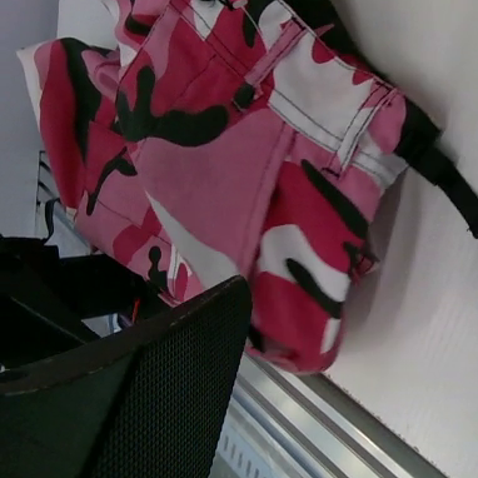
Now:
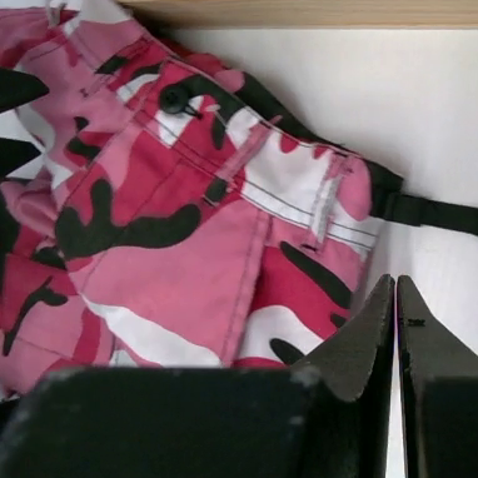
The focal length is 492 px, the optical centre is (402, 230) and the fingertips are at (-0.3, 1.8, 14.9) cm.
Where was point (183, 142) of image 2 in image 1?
[215, 35]
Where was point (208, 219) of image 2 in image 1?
[234, 124]
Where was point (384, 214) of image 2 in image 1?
[409, 157]
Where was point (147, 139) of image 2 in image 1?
[183, 27]
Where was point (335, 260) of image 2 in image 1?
[355, 190]
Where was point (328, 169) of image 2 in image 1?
[367, 98]
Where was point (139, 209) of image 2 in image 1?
[174, 102]
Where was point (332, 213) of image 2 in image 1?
[361, 142]
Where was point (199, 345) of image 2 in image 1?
[218, 251]
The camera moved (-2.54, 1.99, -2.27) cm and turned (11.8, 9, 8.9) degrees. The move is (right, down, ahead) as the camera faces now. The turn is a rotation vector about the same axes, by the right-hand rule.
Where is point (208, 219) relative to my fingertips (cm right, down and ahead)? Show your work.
Same point in image 1: (234, 124)
Lens distortion: small
Corrected for the turn = (234, 124) rotated by (-11.8, -9, -8.9) degrees = (139, 258)
Disparity in x = 139 - 208 = -69 px
Pixels from centre = 139 - 402 = -263 px
Depth = (focal length × move right - pixels from centre × move ahead) / disparity = (492 × (-2.54) - (-263) × (-2.27)) / (-69) = (-1249.68 - 597.01) / (-69) = -1846.69 / (-69) = 26.8 cm
Right of the camera = (x - centre x) × depth / focal length = (208 - 402) × 26.8 / 492 = -10.6 cm
Down from the camera = (y - centre y) × depth / focal length = (219 - 230) × 26.8 / 492 = -0.6 cm
Offset = (right, down, depth) - fingertips = (-10.6, -0.6, 26.8) - (-0.3, 1.8, 14.9) = (-10.3, -2.4, 11.9) cm
If I closed now, would that point be between the fingertips? no
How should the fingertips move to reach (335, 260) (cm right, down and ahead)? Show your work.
Same point in image 1: (355, 190)
Lens distortion: small
Corrected for the turn = (355, 190) rotated by (-11.8, -9, -8.9) degrees = (277, 306)
Disparity in x = 277 - 335 = -58 px
Pixels from centre = 277 - 402 = -125 px
Depth = (focal length × move right - pixels from centre × move ahead) / disparity = (492 × (-2.54) - (-125) × (-2.27)) / (-58) = (-1249.68 - 283.75) / (-58) = -1533.43 / (-58) = 26.4 cm
Right of the camera = (x - centre x) × depth / focal length = (335 - 402) × 26.4 / 492 = -3.6 cm
Down from the camera = (y - centre y) × depth / focal length = (260 - 230) × 26.4 / 492 = 1.6 cm
Offset = (right, down, depth) - fingertips = (-3.6, 1.6, 26.4) - (-0.3, 1.8, 14.9) = (-3.3, -0.2, 11.5) cm
If I closed now, would that point be between the fingertips? no
